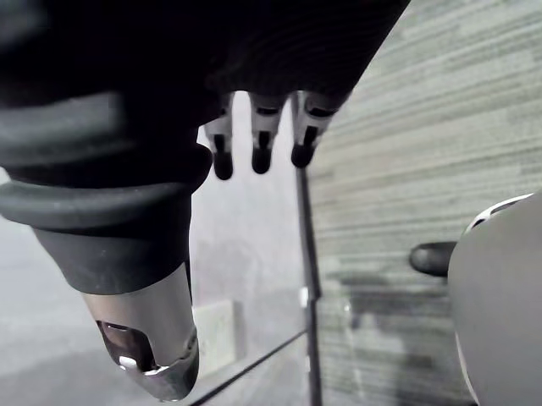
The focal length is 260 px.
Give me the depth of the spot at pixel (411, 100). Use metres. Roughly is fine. About 0.57 metres from the camera.
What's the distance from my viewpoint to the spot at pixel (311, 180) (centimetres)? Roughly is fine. 68 centimetres.
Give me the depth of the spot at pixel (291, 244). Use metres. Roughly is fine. 0.58 metres.
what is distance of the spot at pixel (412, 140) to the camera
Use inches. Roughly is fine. About 22 inches from the camera.
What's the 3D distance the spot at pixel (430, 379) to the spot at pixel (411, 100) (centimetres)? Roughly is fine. Best guess: 59 centimetres.
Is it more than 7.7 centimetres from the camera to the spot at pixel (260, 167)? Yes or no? yes
